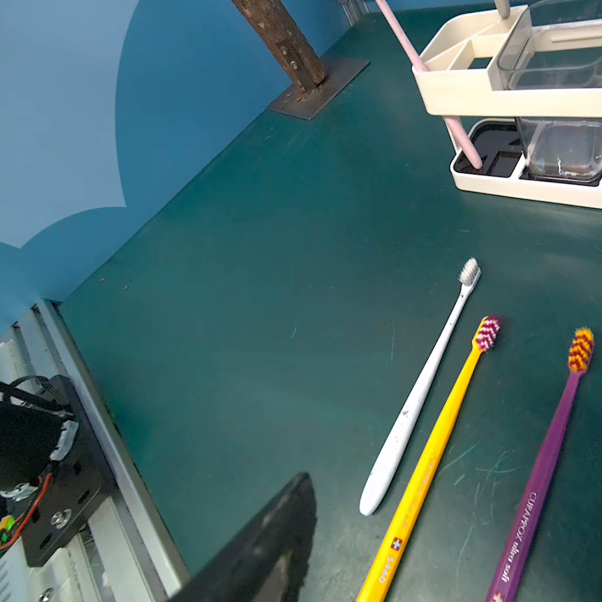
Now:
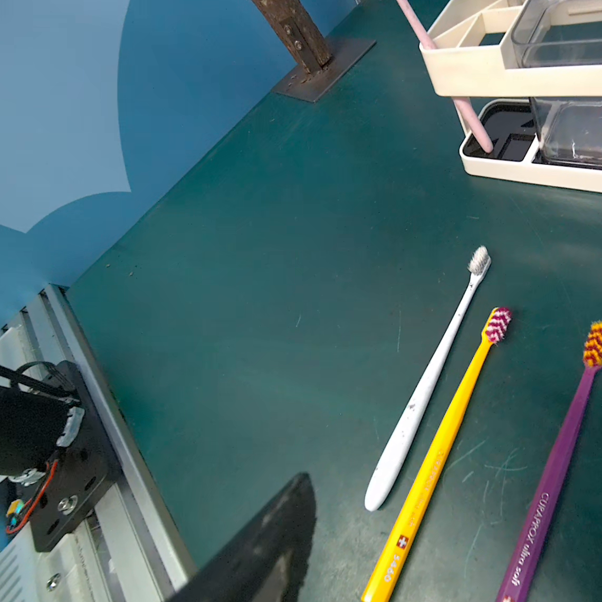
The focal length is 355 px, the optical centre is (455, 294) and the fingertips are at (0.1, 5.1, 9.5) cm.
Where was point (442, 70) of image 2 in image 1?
[434, 91]
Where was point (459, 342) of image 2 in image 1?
[451, 350]
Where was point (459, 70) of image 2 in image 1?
[450, 91]
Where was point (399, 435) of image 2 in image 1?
[392, 440]
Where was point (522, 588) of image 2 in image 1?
[511, 584]
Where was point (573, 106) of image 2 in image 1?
[557, 125]
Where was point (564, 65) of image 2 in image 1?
[547, 88]
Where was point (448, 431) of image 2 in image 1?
[440, 436]
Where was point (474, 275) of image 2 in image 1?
[464, 286]
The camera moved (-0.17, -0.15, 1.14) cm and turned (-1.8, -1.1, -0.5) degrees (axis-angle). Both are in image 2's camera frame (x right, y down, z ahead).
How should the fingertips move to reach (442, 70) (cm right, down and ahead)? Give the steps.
In image 1: (434, 91)
Lens distortion: small
Without the rotation = (434, 91) rotated by (1.8, 1.1, 0.5) degrees = (442, 76)
Shift in y = 76 - 70 = 6 px, too small to triangulate
Depth by eye ~ 25.8 cm
Right of the camera ~ -1.0 cm
Down from the camera ~ -15.1 cm
Offset = (right, down, depth) - fingertips = (-1.0, -15.1, 25.8) - (0.1, 5.1, 9.5) = (-1.1, -20.2, 16.3) cm
Between the fingers? no
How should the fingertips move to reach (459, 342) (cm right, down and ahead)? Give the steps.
In image 1: (451, 350)
Lens distortion: small
Without the rotation = (451, 350) rotated by (1.8, 1.1, 0.5) degrees = (457, 339)
Shift in y = 339 - 342 = -3 px, too small to triangulate
Depth by eye ~ 26.4 cm
Right of the camera ~ 0.3 cm
Down from the camera ~ 3.4 cm
Offset = (right, down, depth) - fingertips = (0.3, 3.4, 26.4) - (0.1, 5.1, 9.5) = (0.2, -1.7, 16.9) cm
Between the fingers? no
